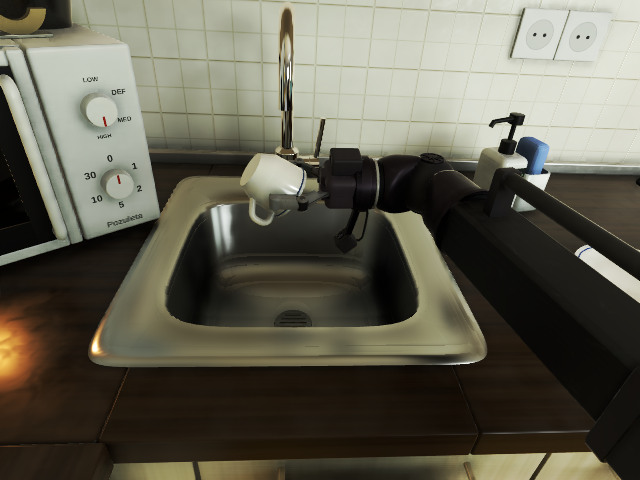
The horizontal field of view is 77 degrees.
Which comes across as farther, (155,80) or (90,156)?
(155,80)

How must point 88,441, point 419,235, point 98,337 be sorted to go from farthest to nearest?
point 419,235 > point 98,337 > point 88,441

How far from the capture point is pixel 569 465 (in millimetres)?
452

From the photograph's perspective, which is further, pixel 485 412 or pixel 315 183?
pixel 315 183

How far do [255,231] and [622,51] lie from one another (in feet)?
2.574

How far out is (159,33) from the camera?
0.721 metres

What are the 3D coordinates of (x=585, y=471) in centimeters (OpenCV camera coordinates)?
(30.3, 26.4, 46.2)

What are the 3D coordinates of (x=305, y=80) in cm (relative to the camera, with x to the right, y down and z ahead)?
(-2.8, -30.7, 77.8)

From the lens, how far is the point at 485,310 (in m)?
0.512

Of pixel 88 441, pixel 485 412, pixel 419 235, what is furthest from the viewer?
pixel 419 235

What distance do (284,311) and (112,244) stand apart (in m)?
0.291

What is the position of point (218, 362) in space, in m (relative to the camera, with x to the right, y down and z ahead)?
(-0.105, 0.127, 0.419)

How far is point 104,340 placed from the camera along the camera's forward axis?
43.4cm

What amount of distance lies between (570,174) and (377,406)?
30.83 inches

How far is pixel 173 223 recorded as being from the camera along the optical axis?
64.2 centimetres

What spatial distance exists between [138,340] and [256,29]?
1.874ft

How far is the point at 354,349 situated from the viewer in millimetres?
444

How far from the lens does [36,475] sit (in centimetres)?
32.1

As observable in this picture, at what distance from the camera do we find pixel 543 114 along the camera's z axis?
839mm

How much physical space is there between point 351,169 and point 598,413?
32.0 centimetres

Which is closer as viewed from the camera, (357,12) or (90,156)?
(90,156)

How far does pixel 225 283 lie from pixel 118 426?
40.2 cm

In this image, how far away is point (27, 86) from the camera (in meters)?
0.448
